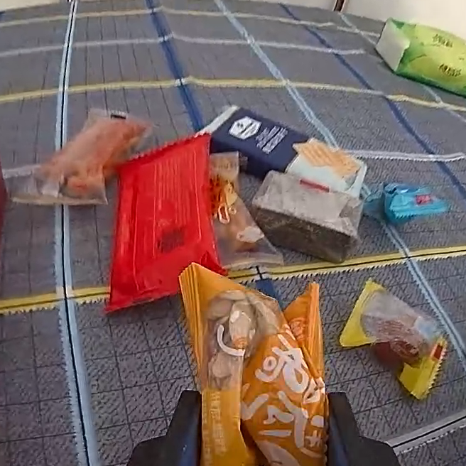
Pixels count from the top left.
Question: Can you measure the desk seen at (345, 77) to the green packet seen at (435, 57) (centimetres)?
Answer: 13.8

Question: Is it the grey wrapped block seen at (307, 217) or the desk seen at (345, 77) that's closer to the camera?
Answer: grey wrapped block

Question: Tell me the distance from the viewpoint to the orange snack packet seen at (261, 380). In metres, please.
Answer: 0.108

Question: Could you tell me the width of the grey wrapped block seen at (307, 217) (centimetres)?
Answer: 4.0

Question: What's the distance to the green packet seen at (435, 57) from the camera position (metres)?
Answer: 0.456

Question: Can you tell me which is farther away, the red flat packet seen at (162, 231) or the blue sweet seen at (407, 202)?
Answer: blue sweet

